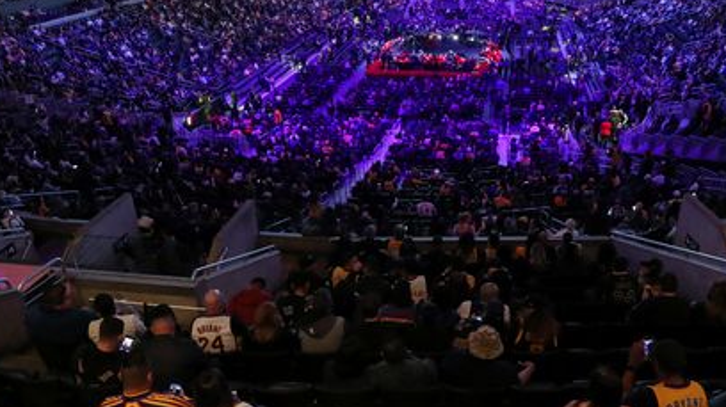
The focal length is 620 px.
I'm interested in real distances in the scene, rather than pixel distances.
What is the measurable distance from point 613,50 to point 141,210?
88.7 ft

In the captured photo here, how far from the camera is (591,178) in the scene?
15.1m

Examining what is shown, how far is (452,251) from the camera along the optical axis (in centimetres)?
860

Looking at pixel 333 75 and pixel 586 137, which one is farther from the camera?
pixel 333 75

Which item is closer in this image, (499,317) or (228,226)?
(499,317)

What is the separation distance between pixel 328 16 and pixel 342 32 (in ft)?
9.86

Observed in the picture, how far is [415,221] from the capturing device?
39.9 feet

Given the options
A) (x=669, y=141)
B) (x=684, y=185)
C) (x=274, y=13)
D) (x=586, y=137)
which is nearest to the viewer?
(x=684, y=185)

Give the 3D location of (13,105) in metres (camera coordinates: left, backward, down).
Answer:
(10.91, -20.43, -3.02)

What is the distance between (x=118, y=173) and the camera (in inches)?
570

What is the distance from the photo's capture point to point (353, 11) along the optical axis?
44.1 m

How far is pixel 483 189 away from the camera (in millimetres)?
15043

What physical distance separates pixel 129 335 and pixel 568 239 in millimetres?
5369

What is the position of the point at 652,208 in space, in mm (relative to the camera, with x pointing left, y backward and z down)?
(-5745, -11939, 119)

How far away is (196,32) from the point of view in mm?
33740

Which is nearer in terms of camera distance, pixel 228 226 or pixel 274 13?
pixel 228 226

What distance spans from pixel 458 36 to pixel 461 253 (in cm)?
3447

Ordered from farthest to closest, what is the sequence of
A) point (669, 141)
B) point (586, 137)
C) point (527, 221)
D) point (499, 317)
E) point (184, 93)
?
point (184, 93)
point (586, 137)
point (669, 141)
point (527, 221)
point (499, 317)

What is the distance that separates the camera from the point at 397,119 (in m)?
25.3

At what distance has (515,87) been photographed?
29.6m

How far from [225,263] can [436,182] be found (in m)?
8.30

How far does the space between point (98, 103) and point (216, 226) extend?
14164 millimetres

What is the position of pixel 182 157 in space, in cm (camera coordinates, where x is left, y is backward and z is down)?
(486, -1733, -122)
